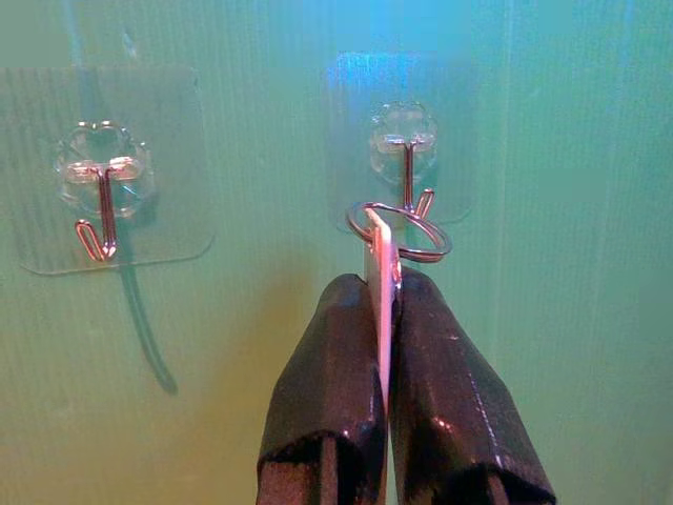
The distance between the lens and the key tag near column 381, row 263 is 8.0 cm.
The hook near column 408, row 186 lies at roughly 14.8 cm from the camera.
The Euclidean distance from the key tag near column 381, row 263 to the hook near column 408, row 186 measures 7.5 cm.
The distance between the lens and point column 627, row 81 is 16.3 cm.
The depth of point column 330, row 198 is 14.2 cm.
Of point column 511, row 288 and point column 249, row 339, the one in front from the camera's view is point column 249, row 339.
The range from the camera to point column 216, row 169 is 13.0 cm.
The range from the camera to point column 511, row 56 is 14.7 cm.
